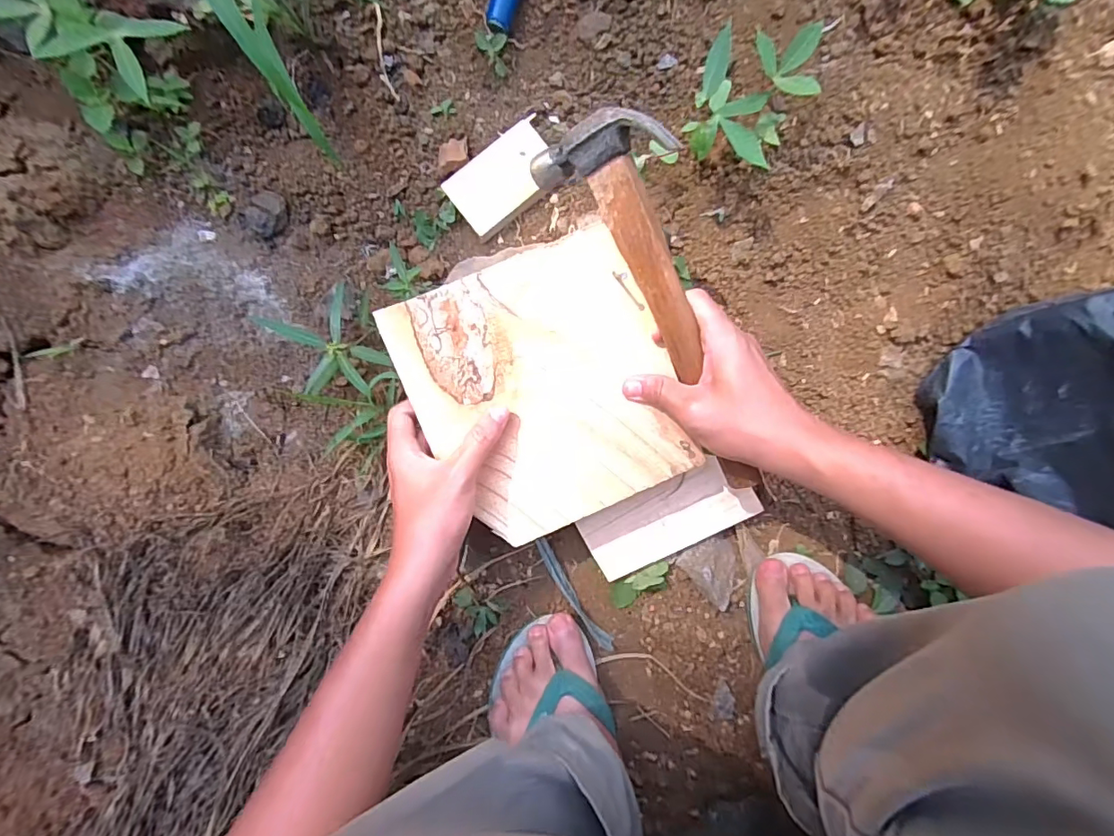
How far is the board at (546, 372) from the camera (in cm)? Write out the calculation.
Edge pixels: (483, 267), (590, 516)
Real size ≈ 20.9 cm
Size in the image = √((590 - 483)² + (516 - 267)²) = 271 px
Focal length ≈ 510 px
Depth = focal length · real size / size in the image = 510 · 20.9 / 271 = 39.3 cm
